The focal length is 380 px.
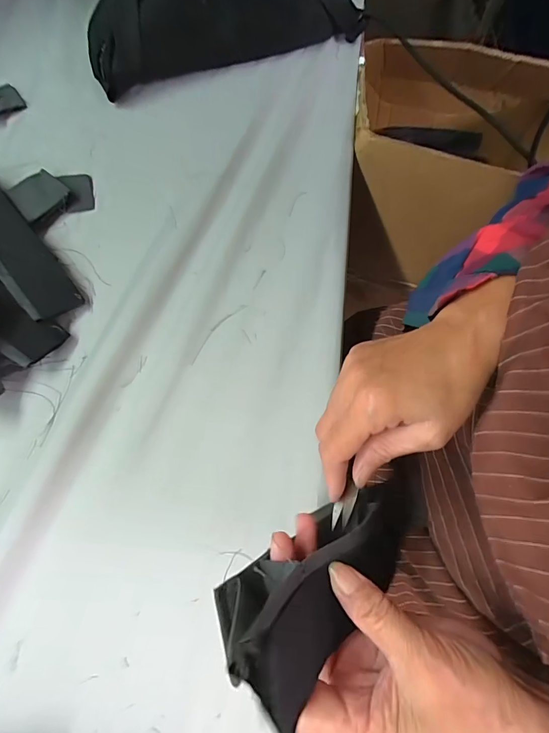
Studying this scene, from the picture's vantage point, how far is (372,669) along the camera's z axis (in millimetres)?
194

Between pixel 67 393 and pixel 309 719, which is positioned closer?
pixel 309 719

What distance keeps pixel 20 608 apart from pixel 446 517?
1.067 ft

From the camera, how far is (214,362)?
0.344 metres

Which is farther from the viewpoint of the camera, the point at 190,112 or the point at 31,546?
the point at 190,112

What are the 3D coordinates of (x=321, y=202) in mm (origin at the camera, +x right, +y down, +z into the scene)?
(50, -169, 380)

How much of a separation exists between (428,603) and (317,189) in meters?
0.404

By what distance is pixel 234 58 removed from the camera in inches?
17.22

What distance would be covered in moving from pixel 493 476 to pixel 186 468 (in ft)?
0.779

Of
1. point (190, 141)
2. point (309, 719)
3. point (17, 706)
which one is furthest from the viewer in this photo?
point (190, 141)

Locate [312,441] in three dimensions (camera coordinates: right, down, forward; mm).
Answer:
(37, 68, 343)

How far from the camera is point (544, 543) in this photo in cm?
16.7

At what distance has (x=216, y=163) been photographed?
1.311 feet

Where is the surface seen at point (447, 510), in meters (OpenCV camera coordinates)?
(0.140, 0.115, 0.292)

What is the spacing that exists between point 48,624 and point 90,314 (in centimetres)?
24.5

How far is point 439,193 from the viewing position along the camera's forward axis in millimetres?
399

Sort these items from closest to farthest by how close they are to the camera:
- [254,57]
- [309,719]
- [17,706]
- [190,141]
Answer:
[309,719]
[17,706]
[190,141]
[254,57]

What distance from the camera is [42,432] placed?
1.086 ft

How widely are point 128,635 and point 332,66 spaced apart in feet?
1.991

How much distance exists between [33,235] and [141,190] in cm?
10.8

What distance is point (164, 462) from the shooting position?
32.9cm

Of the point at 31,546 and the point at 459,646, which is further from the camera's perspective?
the point at 31,546

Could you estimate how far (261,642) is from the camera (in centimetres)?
14.8
